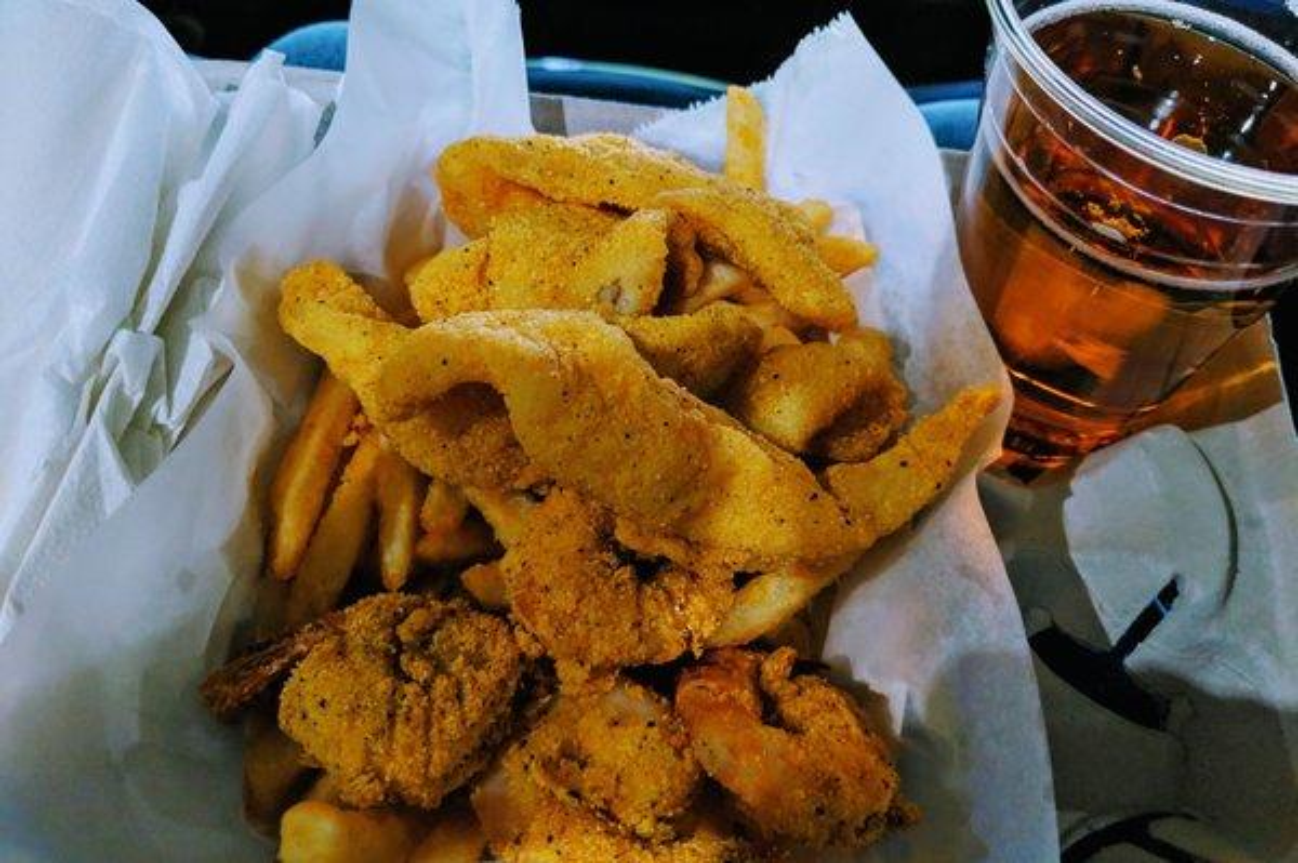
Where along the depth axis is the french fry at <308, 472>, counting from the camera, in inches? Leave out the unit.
18.3
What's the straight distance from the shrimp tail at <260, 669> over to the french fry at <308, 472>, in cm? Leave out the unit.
5.5
